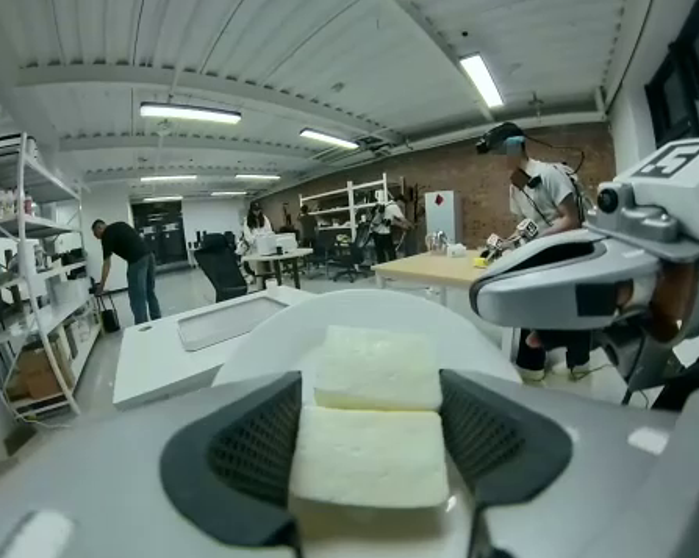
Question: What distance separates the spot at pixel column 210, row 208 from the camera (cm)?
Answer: 557.6 cm

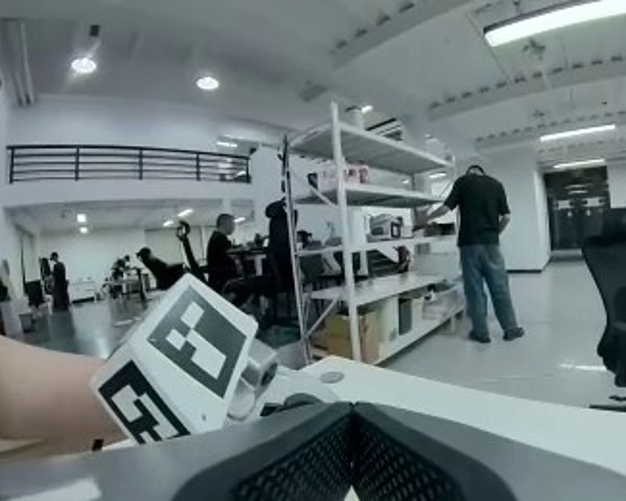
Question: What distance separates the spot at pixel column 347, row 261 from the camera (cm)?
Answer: 174.8 cm

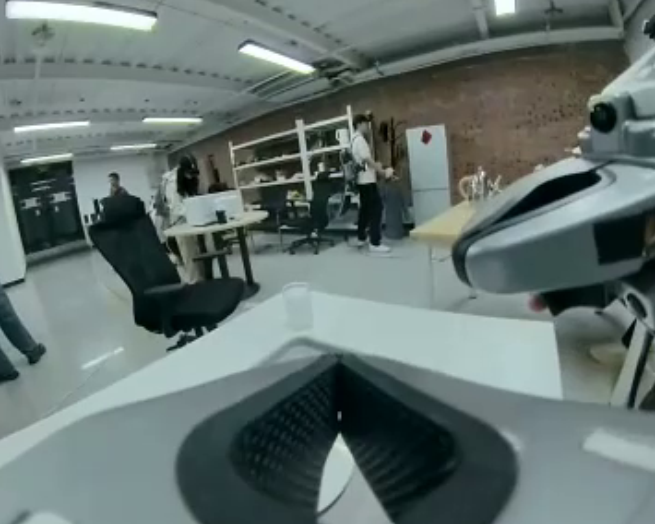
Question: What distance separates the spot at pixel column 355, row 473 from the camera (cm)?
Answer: 21.8 cm

